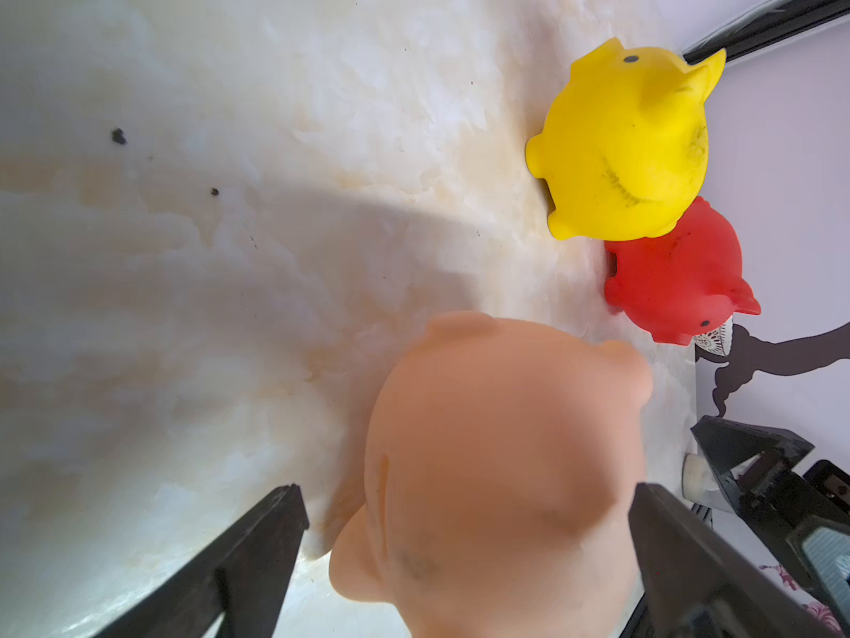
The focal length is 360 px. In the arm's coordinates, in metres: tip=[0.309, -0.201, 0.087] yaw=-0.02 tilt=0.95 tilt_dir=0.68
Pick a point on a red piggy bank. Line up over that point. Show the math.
Red piggy bank: at (678, 286)
Where the gripper would land: (331, 449)
Gap right in the picture ≈ 0.270 m
Gap up in the picture ≈ 0.080 m
Picture right, in the arm's axes = (cos(yaw), sin(yaw)) = (cos(-0.02), sin(-0.02)) = (1.000, -0.020)
Picture up, in the arm's axes = (-sin(yaw), cos(yaw)) = (0.020, 1.000)
Move = gap right × picture right + gap up × picture up = 0.270 × (1.000, -0.020) + 0.080 × (0.020, 1.000) = (0.272, 0.075) m
New position = tip + move = (0.309, -0.201) + (0.272, 0.075) = (0.581, -0.126) m
Distance to move = √(0.272² + 0.075²) = 0.282 m
Lined up before the move (within 0.02 m)? 0.282 ≥ 0.02, so no
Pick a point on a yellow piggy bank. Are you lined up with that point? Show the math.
Yellow piggy bank: at (618, 153)
Where the gripper would land: (331, 449)
Gap right in the picture ≈ 0.134 m
Gap up in the picture ≈ 0.141 m
Picture right, in the arm's axes = (cos(yaw), sin(yaw)) = (cos(-0.02), sin(-0.02)) = (1.000, -0.020)
Picture up, in the arm's axes = (-sin(yaw), cos(yaw)) = (0.020, 1.000)
Move = gap right × picture right + gap up × picture up = 0.134 × (1.000, -0.020) + 0.141 × (0.020, 1.000) = (0.137, 0.138) m
New position = tip + move = (0.309, -0.201) + (0.137, 0.138) = (0.446, -0.063) m
Distance to move = √(0.137² + 0.138²) = 0.194 m
Lined up (within 0.02 m)? 0.194 ≥ 0.02, so no
